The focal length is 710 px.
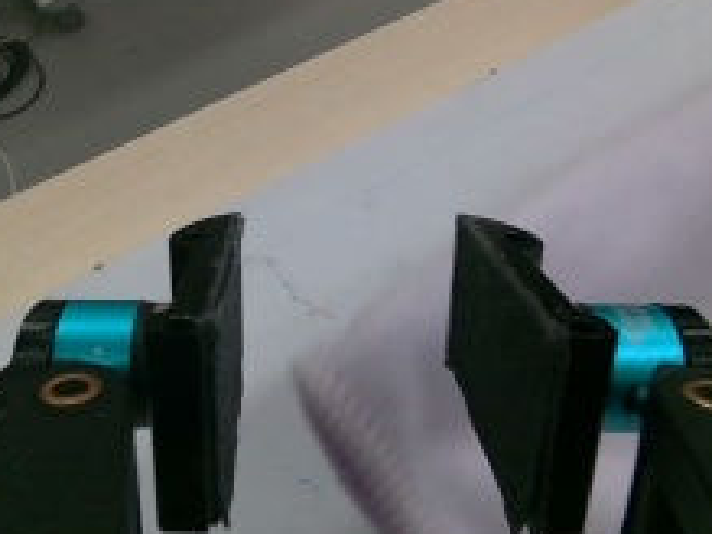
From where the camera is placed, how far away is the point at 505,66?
336 mm

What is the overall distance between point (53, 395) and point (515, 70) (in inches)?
12.03

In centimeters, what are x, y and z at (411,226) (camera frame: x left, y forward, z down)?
(-2.1, 28.2, -1.6)

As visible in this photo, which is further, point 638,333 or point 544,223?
point 544,223

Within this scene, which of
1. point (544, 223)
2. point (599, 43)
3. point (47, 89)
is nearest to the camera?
point (544, 223)

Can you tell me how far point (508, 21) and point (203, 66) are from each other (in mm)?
1015

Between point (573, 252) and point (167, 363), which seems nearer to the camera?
point (167, 363)

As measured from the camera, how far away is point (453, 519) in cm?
21.5

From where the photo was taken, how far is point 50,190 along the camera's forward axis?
1.023ft

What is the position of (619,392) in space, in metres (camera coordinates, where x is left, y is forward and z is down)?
(-0.029, 0.083, 0.014)

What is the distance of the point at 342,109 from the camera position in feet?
1.106

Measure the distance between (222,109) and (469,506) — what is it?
219 millimetres

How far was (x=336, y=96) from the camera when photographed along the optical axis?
34.4 cm

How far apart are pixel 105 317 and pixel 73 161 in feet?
3.891

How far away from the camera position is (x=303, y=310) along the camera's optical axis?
0.259m

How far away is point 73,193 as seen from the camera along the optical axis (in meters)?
0.310

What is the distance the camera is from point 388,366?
0.773ft

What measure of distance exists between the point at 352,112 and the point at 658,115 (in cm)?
13.4

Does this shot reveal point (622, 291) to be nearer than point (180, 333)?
No

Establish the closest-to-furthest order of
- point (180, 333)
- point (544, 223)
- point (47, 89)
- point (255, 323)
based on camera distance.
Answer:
point (180, 333) < point (255, 323) < point (544, 223) < point (47, 89)

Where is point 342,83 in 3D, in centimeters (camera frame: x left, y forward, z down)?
(0.7, 35.0, -9.2)

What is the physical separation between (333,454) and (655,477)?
6.46 inches

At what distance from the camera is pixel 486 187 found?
29.3cm
